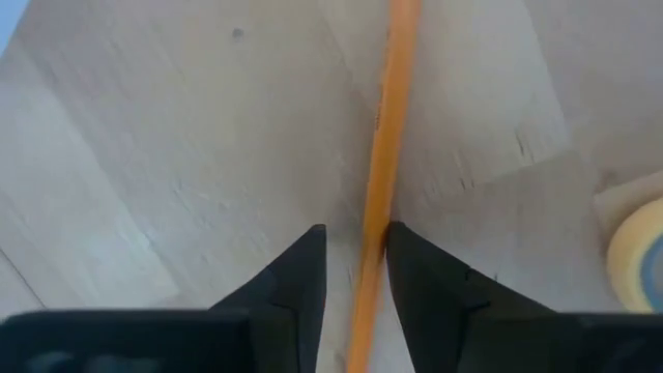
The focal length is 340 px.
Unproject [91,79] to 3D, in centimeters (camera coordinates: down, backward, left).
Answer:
(-3.0, -9.4, 6.8)

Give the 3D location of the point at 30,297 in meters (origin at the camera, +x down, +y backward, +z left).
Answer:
(0.043, -0.127, 0.115)

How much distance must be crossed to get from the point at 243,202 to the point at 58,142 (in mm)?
61

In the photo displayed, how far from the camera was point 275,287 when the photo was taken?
64mm

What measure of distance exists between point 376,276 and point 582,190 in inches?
2.37

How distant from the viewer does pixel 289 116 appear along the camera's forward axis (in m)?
0.090

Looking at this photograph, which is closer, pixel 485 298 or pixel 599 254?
pixel 485 298

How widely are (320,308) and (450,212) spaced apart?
43mm

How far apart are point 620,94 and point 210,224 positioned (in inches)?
4.44

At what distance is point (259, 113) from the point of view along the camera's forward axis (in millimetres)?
90

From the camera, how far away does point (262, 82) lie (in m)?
0.088

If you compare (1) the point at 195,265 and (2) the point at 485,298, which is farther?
(1) the point at 195,265

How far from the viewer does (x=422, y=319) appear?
0.269ft

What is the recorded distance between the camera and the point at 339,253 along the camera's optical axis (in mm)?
101

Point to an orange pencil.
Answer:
(383, 155)

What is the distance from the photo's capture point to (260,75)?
0.087 metres

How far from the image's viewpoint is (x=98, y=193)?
10.6 centimetres

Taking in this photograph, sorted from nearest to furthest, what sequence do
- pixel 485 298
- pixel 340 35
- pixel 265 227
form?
1. pixel 485 298
2. pixel 340 35
3. pixel 265 227
